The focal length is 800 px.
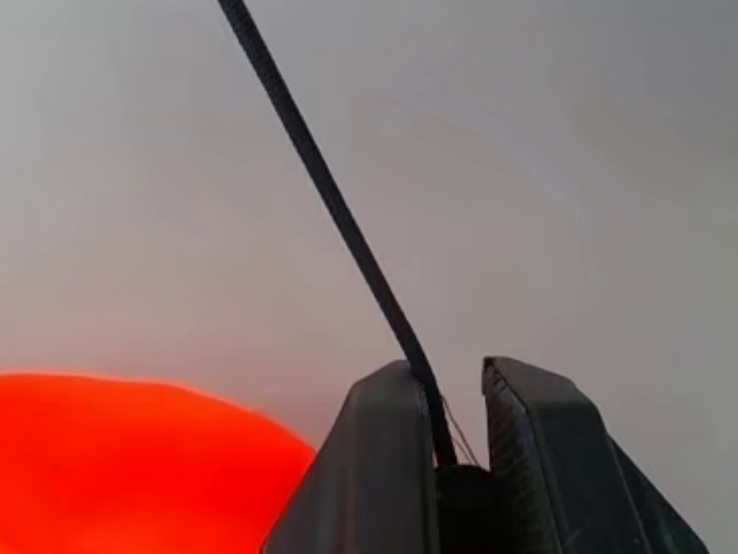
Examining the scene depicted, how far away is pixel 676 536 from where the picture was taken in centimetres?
6.5

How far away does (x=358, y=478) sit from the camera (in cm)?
6.8

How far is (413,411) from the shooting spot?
0.250ft

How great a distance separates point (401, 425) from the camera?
7.4 centimetres

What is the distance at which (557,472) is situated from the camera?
6.8cm
